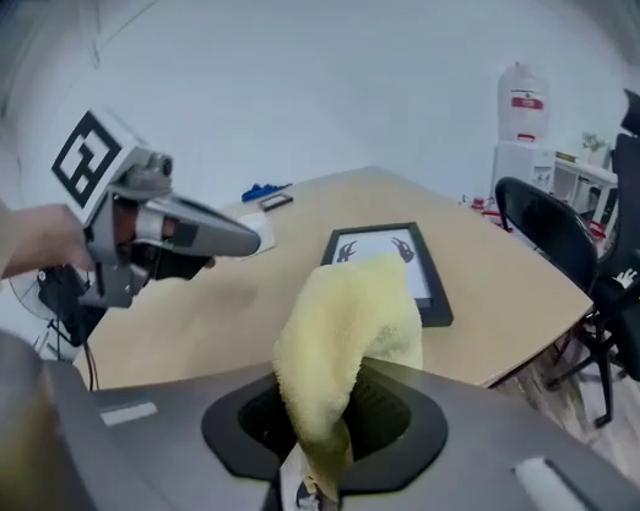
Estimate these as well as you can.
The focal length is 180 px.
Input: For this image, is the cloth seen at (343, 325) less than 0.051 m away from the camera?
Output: no
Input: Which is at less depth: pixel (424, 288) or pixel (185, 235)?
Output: pixel (185, 235)
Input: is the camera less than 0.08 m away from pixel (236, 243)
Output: no
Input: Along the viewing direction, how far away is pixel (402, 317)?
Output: 0.088 m
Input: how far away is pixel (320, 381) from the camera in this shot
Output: 0.069 m
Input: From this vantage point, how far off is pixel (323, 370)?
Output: 0.071 m
